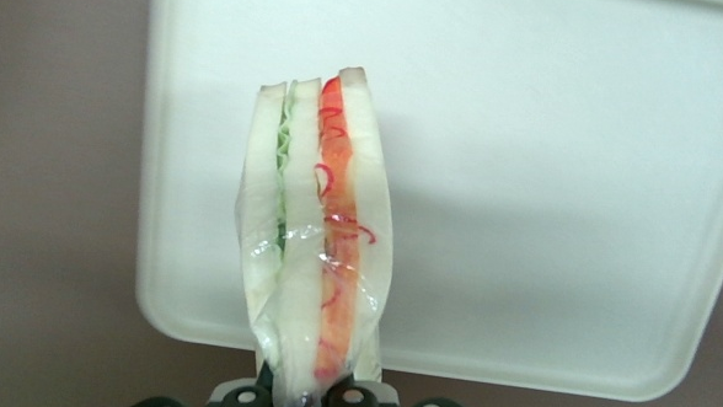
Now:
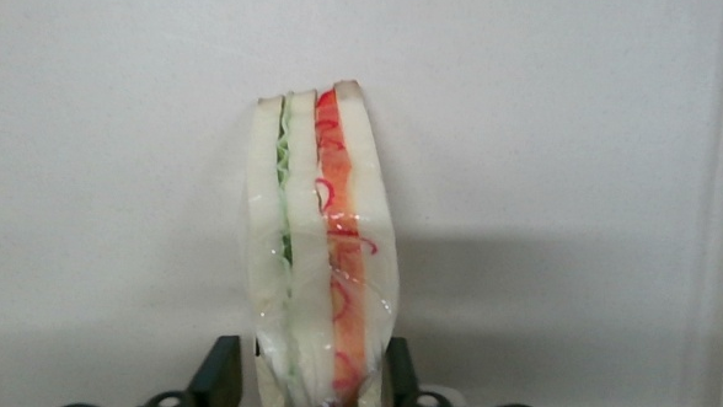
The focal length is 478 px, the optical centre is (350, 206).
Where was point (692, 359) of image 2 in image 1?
[674, 328]
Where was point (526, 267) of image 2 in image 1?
[572, 245]
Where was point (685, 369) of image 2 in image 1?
[667, 334]
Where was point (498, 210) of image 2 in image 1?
[561, 202]
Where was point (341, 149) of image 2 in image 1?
moved
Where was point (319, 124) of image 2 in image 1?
moved
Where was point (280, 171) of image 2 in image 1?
moved
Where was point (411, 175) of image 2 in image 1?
[504, 167]
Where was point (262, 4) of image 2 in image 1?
[422, 24]
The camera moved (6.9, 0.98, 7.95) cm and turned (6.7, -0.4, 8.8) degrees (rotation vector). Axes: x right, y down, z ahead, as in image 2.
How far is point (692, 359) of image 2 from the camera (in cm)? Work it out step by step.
Match in image 1: (674, 328)
Lens distortion: small
Corrected for the turn = (674, 328) rotated by (-6.7, 0.4, -8.8) degrees = (709, 336)
Parallax in y = 336 - 359 = -23 px
Pixels from centre = 336 - 206 = 130 px
Depth = (focal length · move down - pixels from centre · move ahead) / parallax = (478 · 0.98 - 130 · 7.95) / (-23) = (468.44 - 1033.5) / (-23) = -565.06 / (-23) = 24.6 cm
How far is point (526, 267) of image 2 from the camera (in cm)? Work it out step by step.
Match in image 1: (572, 245)
Lens distortion: small
Corrected for the turn = (572, 245) rotated by (-6.7, 0.4, -8.8) degrees = (587, 267)
Parallax in x = 587 - 526 = 61 px
Pixels from centre = 587 - 350 = 237 px
Depth = (focal length · move right - pixels from centre · move ahead) / parallax = (478 · 6.9 - 237 · 7.95) / 61 = (3298.2 - 1884.15) / 61 = 1414.05 / 61 = 23.2 cm
